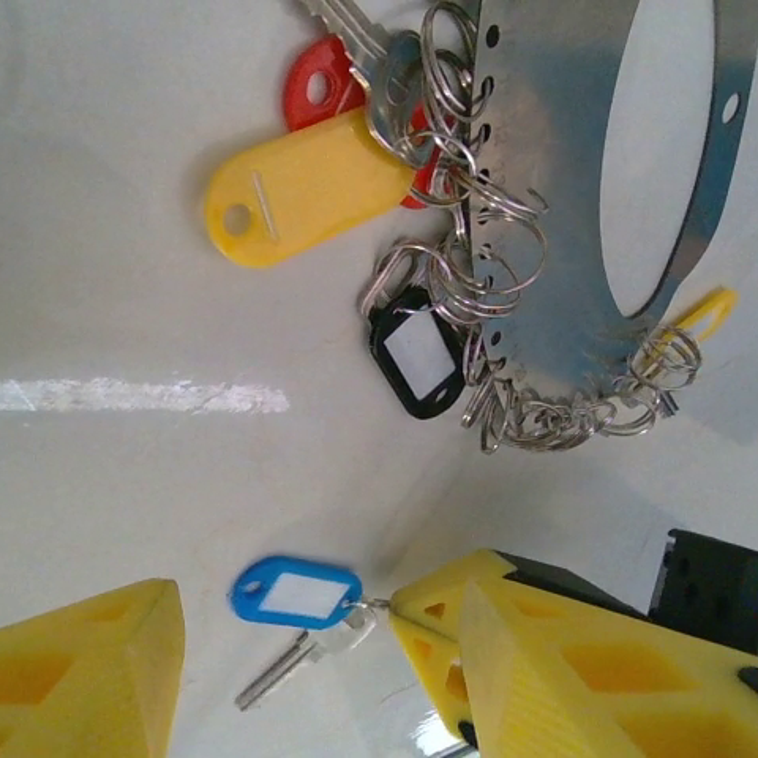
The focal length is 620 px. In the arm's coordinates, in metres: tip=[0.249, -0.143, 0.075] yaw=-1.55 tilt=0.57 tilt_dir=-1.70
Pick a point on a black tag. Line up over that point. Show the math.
Black tag: pixel (414, 346)
Spot straight below the gripper: (177, 422)
Offset right in the picture ≈ 0.063 m
Offset up in the picture ≈ 0.003 m
Picture right, in the arm's axes = (cos(yaw), sin(yaw)) = (cos(-1.55), sin(-1.55)) = (0.021, -1.000)
Picture up, in the arm's axes = (-sin(yaw), cos(yaw)) = (1.000, 0.021)
Move = offset right × picture right + offset up × picture up = 0.063 × (0.021, -1.000) + 0.003 × (1.000, 0.021) = (0.004, -0.063) m
Target = tip + move = (0.249, -0.143) + (0.004, -0.063) = (0.253, -0.206) m
Length of the move = √(0.004² + (-0.063)²) = 0.063 m
Already lined up (within 0.02 m)? 0.063 ≥ 0.02, so no
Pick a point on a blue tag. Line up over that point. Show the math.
Blue tag: pixel (285, 591)
Spot straight below the gripper: (177, 422)
Offset right in the picture ≈ 0.025 m
Offset up in the picture ≈ -0.071 m
Picture right, in the arm's axes = (cos(yaw), sin(yaw)) = (cos(-1.55), sin(-1.55)) = (0.021, -1.000)
Picture up, in the arm's axes = (-sin(yaw), cos(yaw)) = (1.000, 0.021)
Move = offset right × picture right + offset up × picture up = 0.025 × (0.021, -1.000) + (-0.071) × (1.000, 0.021) = (-0.070, -0.026) m
Target = tip + move = (0.249, -0.143) + (-0.070, -0.026) = (0.179, -0.169) m
Length of the move = √((-0.070)² + (-0.026)²) = 0.075 m
Already lined up (within 0.02 m)? 0.075 ≥ 0.02, so no
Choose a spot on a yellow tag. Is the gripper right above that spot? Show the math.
Yellow tag: pixel (302, 188)
Spot straight below the gripper: (177, 422)
Offset right in the picture ≈ 0.028 m
Offset up in the picture ≈ 0.048 m
Picture right, in the arm's axes = (cos(yaw), sin(yaw)) = (cos(-1.55), sin(-1.55)) = (0.021, -1.000)
Picture up, in the arm's axes = (-sin(yaw), cos(yaw)) = (1.000, 0.021)
Move = offset right × picture right + offset up × picture up = 0.028 × (0.021, -1.000) + 0.048 × (1.000, 0.021) = (0.049, -0.027) m
Target = tip + move = (0.249, -0.143) + (0.049, -0.027) = (0.298, -0.170) m
Length of the move = √(0.049² + (-0.027)²) = 0.056 m
Lined up (within 0.02 m)? 0.056 ≥ 0.02, so no
